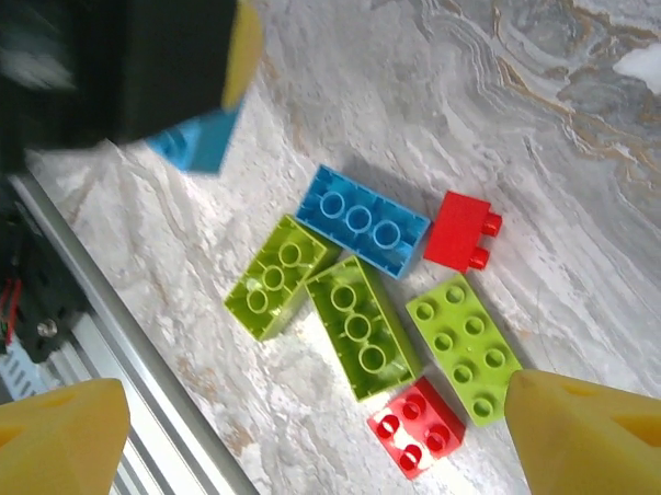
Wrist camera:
Mirror this picture across its vertical midline: is the lime green brick at 469,347 now left or right of centre?
Answer: left
If a marble started at the lime green brick at 469,347 and rolled straight toward the right edge of the photo, would it cross the photo's centre line?
Answer: no
Reading the picture as a north-up map, is the lime green brick at 469,347 further north than the blue brick at 367,223?
Answer: no
